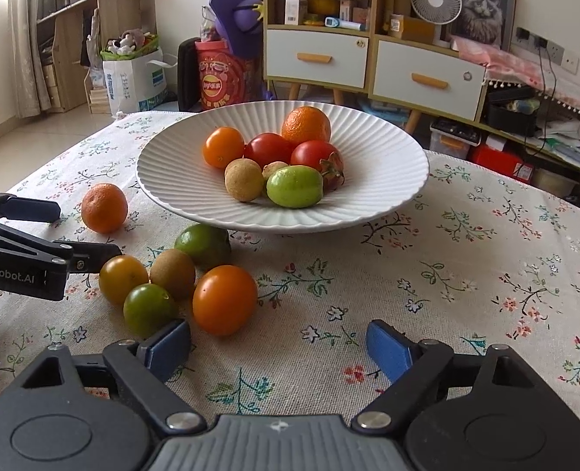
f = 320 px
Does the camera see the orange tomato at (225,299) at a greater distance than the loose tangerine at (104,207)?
No.

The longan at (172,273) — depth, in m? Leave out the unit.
0.152

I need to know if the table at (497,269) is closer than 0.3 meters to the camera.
Yes.

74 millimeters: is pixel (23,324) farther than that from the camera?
Yes.

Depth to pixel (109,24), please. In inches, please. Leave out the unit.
45.7

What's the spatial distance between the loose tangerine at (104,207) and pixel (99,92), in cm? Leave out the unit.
163.7

